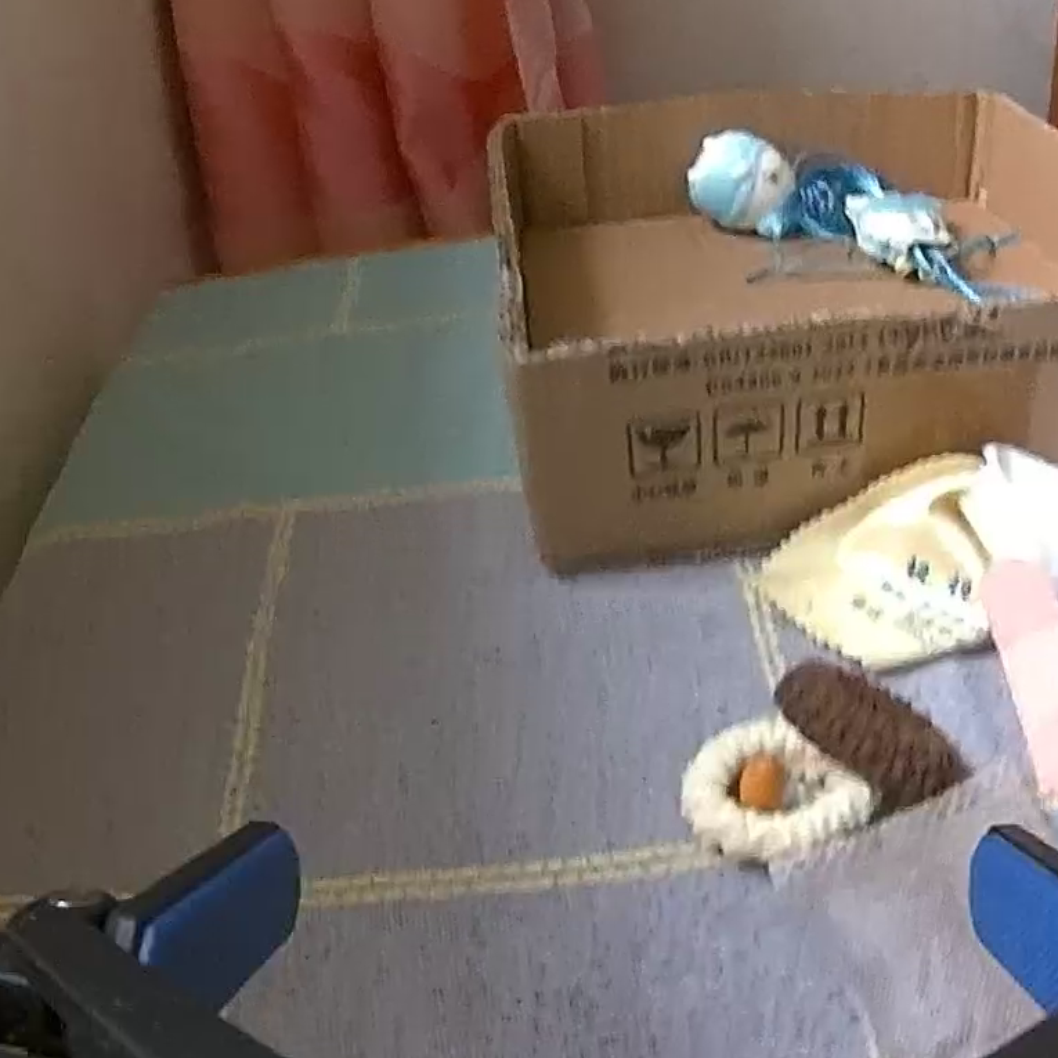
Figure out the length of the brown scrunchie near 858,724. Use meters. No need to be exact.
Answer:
roughly 0.04 m
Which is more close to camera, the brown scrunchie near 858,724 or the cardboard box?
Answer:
the brown scrunchie
